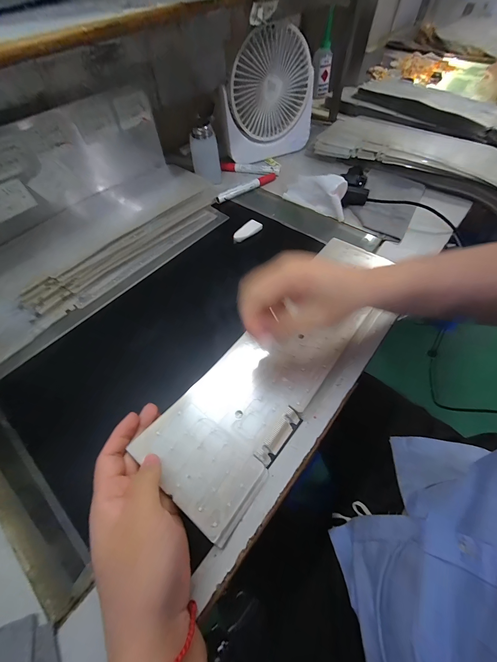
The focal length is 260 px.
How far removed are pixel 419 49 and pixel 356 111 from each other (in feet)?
2.690

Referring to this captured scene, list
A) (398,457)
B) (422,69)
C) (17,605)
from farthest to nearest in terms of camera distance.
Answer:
(422,69) → (398,457) → (17,605)

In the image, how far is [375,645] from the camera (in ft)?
0.989

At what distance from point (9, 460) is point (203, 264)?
0.338m

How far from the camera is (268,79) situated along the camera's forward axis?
487mm

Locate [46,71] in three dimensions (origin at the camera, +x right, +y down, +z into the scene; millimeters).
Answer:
(-185, -238, 236)

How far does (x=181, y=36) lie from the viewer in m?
0.306

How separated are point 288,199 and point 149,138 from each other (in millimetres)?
274

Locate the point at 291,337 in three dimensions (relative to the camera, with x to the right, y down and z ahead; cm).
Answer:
(3.7, 0.5, 22.2)

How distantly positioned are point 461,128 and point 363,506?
803mm

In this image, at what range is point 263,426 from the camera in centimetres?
27.4

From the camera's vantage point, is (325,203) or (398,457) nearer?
(398,457)

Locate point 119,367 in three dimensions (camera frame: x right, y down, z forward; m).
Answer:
(-0.181, 0.051, 0.362)

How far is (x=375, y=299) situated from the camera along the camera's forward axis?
210mm

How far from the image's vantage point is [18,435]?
285mm

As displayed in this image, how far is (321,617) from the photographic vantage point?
1.185ft

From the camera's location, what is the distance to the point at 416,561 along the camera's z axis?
301 millimetres

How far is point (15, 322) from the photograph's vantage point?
33.7 centimetres

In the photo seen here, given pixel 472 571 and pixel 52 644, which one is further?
pixel 472 571

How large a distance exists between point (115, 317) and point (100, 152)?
0.905 ft

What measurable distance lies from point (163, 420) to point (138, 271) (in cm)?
25.5

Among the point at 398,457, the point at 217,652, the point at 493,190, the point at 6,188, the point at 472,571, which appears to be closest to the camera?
the point at 217,652

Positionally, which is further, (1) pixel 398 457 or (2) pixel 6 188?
(1) pixel 398 457
